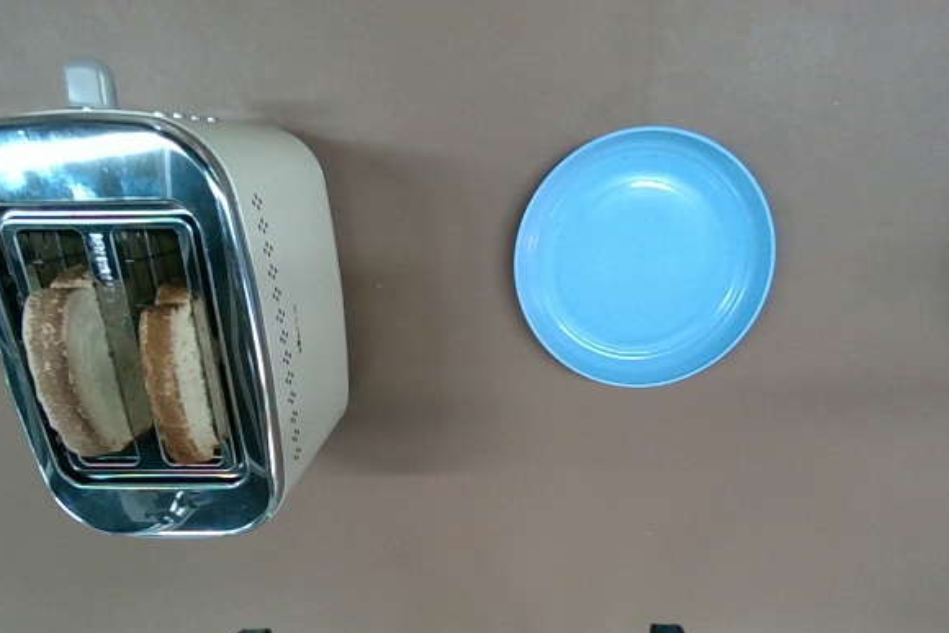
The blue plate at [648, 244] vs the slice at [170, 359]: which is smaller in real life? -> slice
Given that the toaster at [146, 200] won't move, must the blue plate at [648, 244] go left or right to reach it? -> left
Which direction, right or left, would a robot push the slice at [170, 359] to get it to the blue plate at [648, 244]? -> right
